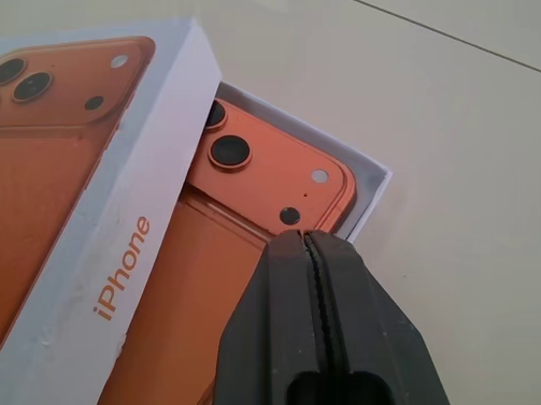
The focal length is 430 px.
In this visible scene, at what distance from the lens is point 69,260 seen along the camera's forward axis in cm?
10.2

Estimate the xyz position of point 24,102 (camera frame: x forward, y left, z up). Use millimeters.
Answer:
(149, 87, 35)

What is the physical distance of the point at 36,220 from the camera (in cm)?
11.7

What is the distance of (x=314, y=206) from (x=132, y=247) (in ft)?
0.192

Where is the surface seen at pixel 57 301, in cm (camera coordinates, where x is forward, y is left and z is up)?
(9.6, 4.9, -2.3)

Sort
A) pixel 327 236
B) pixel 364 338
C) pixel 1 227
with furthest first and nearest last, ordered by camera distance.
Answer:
1. pixel 1 227
2. pixel 327 236
3. pixel 364 338

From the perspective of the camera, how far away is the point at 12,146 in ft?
0.443

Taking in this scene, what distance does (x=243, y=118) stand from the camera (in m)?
0.164

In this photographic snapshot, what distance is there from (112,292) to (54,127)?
6.2 centimetres

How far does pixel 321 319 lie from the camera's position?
67 mm

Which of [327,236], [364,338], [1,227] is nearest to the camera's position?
[364,338]

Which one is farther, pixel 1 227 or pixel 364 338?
pixel 1 227

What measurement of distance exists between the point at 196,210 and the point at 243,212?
18mm

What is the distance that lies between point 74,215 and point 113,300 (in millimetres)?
24

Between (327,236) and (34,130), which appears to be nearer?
(327,236)

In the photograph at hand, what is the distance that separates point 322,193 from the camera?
0.146 meters

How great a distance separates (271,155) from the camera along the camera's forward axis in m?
0.154

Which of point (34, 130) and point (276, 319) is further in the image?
point (34, 130)

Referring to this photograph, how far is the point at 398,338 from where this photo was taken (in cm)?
6.4

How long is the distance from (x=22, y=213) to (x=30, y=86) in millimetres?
60

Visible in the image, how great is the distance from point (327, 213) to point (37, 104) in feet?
0.351

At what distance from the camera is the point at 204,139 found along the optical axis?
153mm

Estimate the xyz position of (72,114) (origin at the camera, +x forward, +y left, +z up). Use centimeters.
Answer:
(13.8, 6.5, 2.9)
